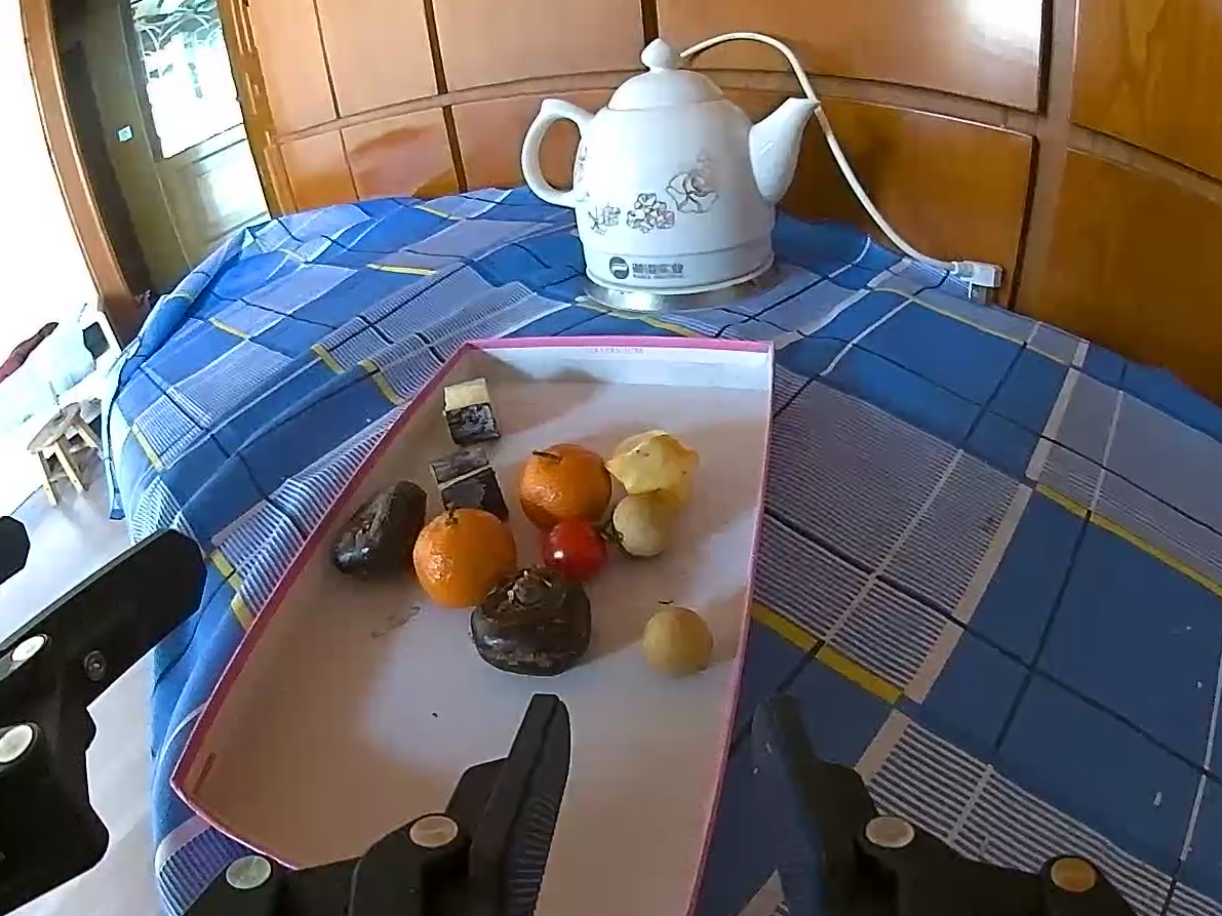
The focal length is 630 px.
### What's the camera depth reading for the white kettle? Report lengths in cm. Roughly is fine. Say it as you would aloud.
thirty-seven centimetres

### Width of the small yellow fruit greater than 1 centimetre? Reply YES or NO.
YES

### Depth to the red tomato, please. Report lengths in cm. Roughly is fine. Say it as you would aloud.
twenty-four centimetres

